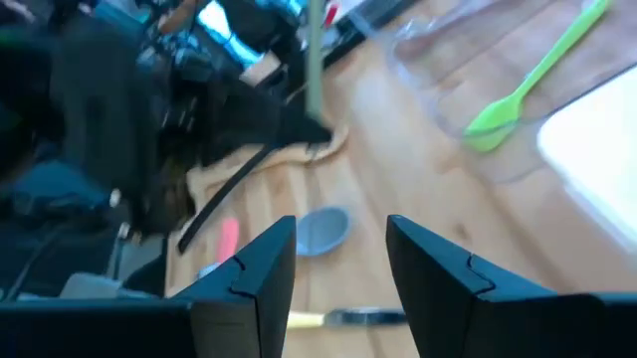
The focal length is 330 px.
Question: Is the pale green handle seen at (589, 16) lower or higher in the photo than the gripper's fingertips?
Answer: higher

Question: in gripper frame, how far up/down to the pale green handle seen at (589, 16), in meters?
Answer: up 0.094 meters

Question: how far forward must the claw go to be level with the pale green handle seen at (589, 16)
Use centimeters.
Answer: about 27.6 centimeters

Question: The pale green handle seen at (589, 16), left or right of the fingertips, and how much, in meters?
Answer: right 0.273 meters

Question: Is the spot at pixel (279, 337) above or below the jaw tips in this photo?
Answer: below

